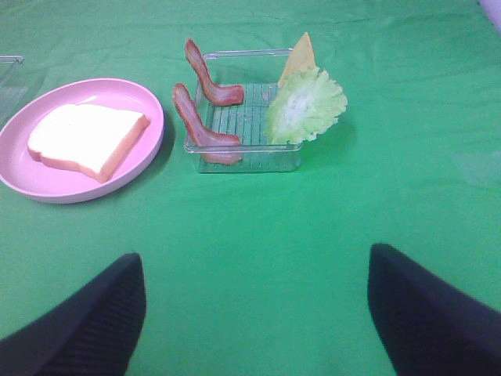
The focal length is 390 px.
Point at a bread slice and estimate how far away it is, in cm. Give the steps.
Pixel: (88, 139)
Endpoints: (39, 122), (129, 150)
Size in the image = √((129 - 39)² + (150 - 122)²) = 94 px
Physical size ≈ 12.6 cm
Depth = focal length × physical size / size in the image = 390 × 12.6 / 94 = 52.3 cm
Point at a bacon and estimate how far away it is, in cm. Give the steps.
Pixel: (221, 95)
Endpoints: (186, 57), (237, 103)
Size in the image = √((237 - 186)² + (103 - 57)²) = 69 px
Physical size ≈ 9.3 cm
Depth = focal length × physical size / size in the image = 390 × 9.3 / 69 = 52.6 cm
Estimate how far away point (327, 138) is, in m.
0.491
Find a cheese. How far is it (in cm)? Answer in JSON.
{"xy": [301, 58], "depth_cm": 49.6}
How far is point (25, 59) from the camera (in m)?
0.661
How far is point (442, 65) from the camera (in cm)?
56.8
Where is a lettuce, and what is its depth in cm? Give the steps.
Pixel: (310, 101)
Endpoints: (267, 139), (333, 79)
Size in the image = √((333 - 267)² + (139 - 79)²) = 89 px
Physical size ≈ 10.2 cm
Depth = focal length × physical size / size in the image = 390 × 10.2 / 89 = 44.7 cm
